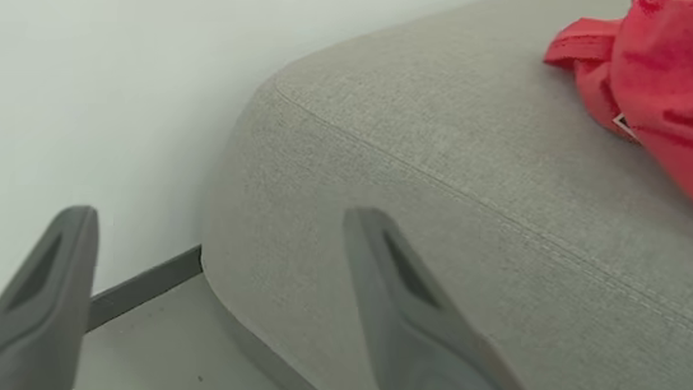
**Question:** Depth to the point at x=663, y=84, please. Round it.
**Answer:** approx. 15 inches

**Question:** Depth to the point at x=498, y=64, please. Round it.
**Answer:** approx. 21 inches

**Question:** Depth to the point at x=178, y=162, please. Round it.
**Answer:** approx. 25 inches

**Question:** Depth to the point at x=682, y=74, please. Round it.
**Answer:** approx. 15 inches

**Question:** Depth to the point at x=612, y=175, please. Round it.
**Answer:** approx. 17 inches

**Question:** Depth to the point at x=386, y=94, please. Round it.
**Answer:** approx. 19 inches

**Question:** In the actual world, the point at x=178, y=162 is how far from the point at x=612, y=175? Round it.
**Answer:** approx. 16 inches

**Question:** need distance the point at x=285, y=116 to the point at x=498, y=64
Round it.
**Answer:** approx. 7 inches

